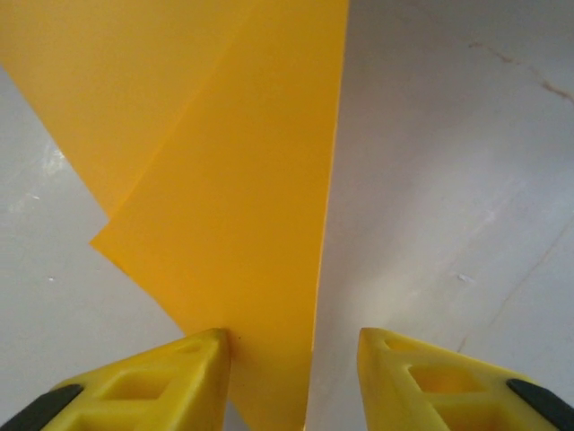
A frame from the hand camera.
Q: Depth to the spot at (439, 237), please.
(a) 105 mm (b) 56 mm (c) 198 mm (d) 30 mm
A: a
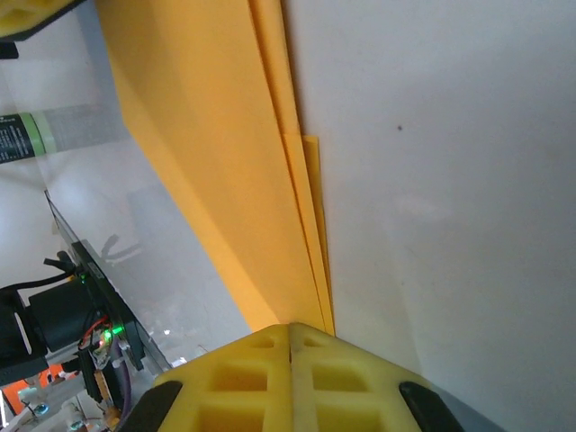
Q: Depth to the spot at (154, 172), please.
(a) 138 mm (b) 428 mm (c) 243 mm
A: a
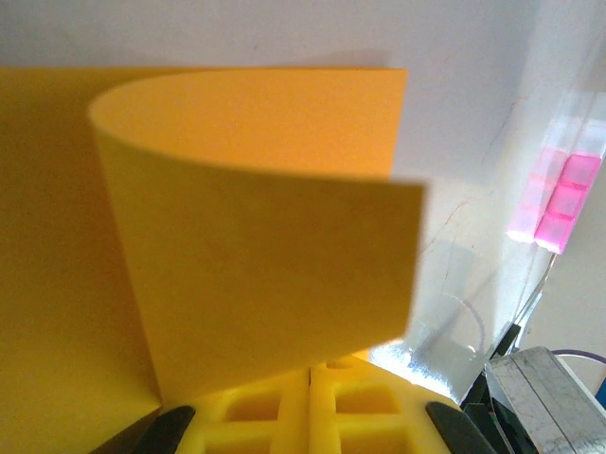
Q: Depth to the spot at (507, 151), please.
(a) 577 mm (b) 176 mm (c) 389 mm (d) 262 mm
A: b
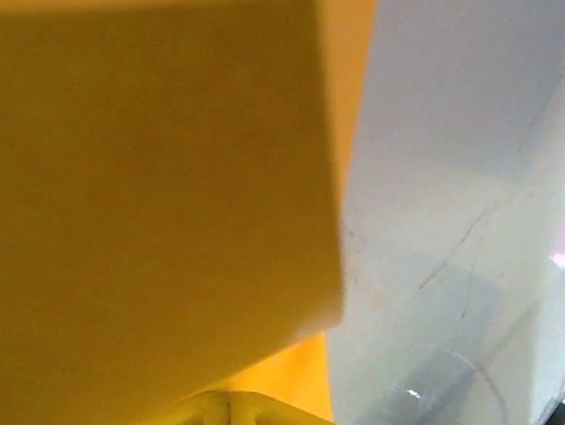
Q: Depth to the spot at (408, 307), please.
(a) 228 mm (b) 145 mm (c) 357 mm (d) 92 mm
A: b
